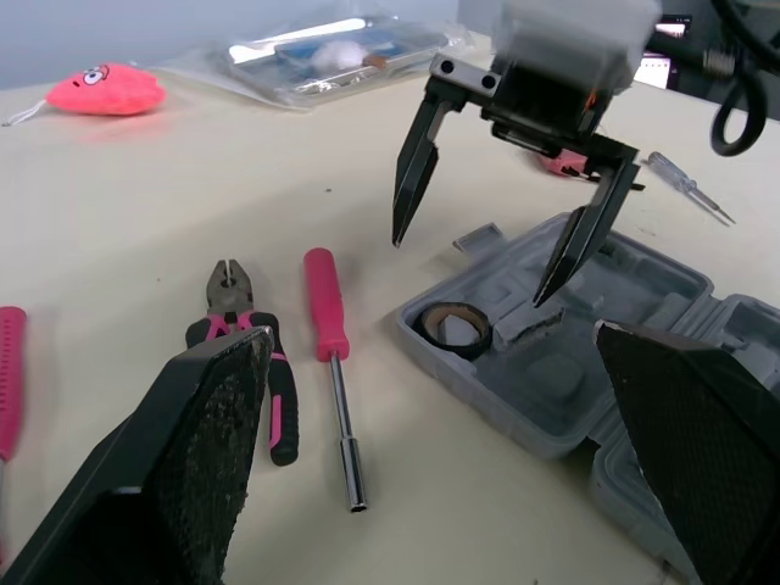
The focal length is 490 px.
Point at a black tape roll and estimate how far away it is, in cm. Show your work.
Pixel: (434, 313)
Opposite edges: (422, 313), (490, 341)
Span in pixels = sqrt((490 - 422)^2 + (341 - 313)^2) = 74 px
True span ≈ 4.2 cm
Distance = focal length * true span / span in pixels = 490 * 4.2 / 74 = 27.8 cm
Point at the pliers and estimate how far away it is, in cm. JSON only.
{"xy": [228, 289], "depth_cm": 28.2}
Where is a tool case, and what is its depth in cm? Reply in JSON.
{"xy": [542, 389], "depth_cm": 24.7}
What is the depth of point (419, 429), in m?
0.233
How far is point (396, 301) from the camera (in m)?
0.302
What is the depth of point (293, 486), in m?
0.206
